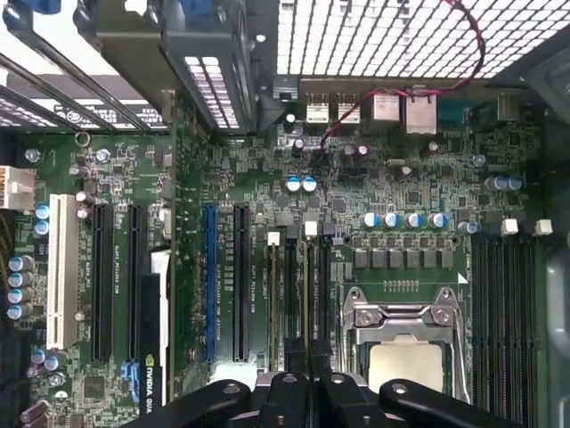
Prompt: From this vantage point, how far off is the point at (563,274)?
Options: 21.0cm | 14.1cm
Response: 21.0cm

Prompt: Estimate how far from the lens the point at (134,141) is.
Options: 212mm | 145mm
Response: 212mm

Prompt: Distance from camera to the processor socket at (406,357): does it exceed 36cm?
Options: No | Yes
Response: No

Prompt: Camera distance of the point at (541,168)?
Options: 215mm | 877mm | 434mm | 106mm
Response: 215mm

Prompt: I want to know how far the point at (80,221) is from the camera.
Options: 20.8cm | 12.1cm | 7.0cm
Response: 20.8cm

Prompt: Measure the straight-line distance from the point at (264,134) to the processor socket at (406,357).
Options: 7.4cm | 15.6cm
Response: 15.6cm

